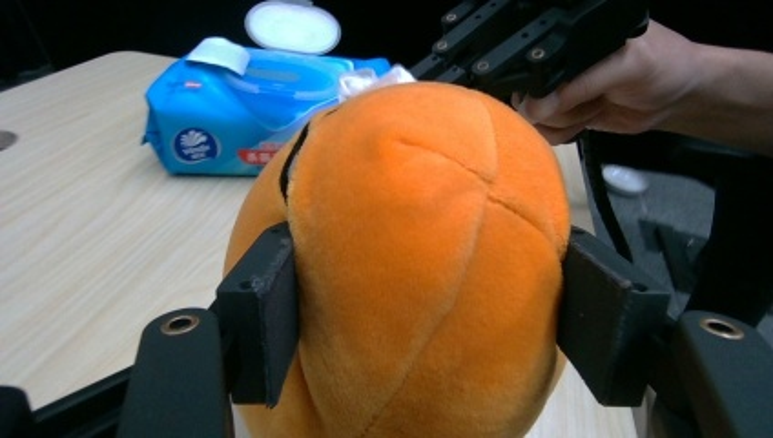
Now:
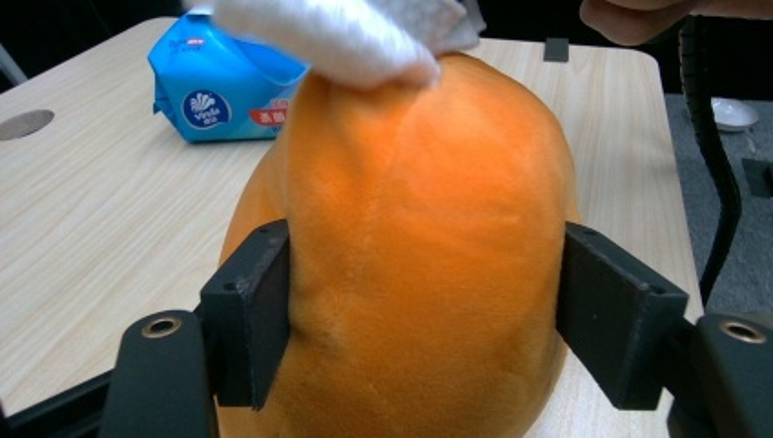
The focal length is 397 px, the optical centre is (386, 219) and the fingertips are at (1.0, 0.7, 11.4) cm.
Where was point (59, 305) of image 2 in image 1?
[43, 324]
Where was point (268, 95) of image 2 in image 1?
[258, 138]
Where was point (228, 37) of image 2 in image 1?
[224, 84]
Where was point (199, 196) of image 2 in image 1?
[185, 224]
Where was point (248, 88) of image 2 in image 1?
[240, 130]
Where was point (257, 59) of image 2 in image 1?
[252, 105]
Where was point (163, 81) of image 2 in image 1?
[158, 116]
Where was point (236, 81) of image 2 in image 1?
[229, 123]
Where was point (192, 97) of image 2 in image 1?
[184, 133]
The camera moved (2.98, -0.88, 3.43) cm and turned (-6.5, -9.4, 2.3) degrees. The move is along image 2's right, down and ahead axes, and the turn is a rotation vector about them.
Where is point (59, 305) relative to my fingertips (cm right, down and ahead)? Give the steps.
In image 1: (43, 324)
Lens distortion: small
With the camera's turn undone = (43, 324) rotated by (6.5, 9.4, -2.3) degrees = (152, 279)
Shift in x = 152 - 59 = 93 px
Pixels from centre = 152 - 386 = -234 px
Depth = (focal length · move right - pixels from centre · move ahead) / shift = (397 · 2.98 - (-234) · 3.43) / 93 = (1183.06 - (-802.62)) / 93 = 1985.68 / 93 = 21.4 cm
Right of the camera ≈ -17.9 cm
Down from the camera ≈ 4.7 cm
Offset = (right, down, depth) - fingertips = (-17.9, 4.7, 21.4) - (1.0, 0.7, 11.4) = (-18.9, 4.0, 10.0) cm
Between the fingers? no
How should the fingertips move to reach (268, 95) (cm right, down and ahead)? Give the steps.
In image 1: (258, 138)
Lens distortion: small
With the camera's turn undone = (258, 138) rotated by (6.5, 9.4, -2.3) degrees = (320, 98)
Shift in x = 320 - 268 = 52 px
Pixels from centre = 320 - 386 = -66 px
Depth = (focal length · move right - pixels from centre · move ahead) / shift = (397 · 2.98 - (-66) · 3.43) / 52 = (1183.06 - (-226.38)) / 52 = 1409.44 / 52 = 27.1 cm
Right of the camera = (x - centre x) · depth / focal length = (268 - 386) · 27.1 / 397 = -8.1 cm
Down from the camera = (y - centre y) · depth / focal length = (95 - 219) · 27.1 / 397 = -8.5 cm
Offset = (right, down, depth) - fingertips = (-8.1, -8.5, 27.1) - (1.0, 0.7, 11.4) = (-9.1, -9.2, 15.7) cm
Between the fingers? no
